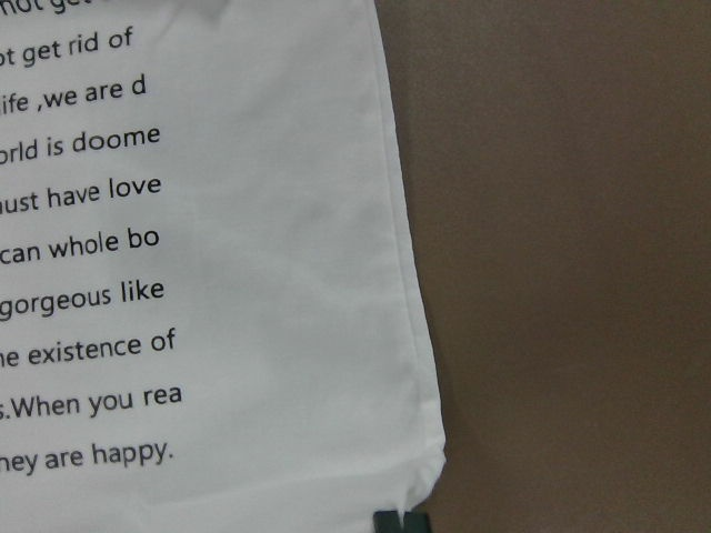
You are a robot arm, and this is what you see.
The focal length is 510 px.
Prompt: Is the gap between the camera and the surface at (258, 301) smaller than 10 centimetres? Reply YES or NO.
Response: NO

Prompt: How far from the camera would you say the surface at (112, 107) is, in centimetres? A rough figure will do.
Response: 22 centimetres

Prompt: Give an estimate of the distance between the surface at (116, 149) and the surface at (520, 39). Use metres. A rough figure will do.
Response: 0.18 metres

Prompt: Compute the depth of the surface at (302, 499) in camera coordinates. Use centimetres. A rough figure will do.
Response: 21 centimetres

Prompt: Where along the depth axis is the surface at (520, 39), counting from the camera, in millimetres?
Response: 212 millimetres

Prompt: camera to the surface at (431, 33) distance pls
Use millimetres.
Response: 216 millimetres

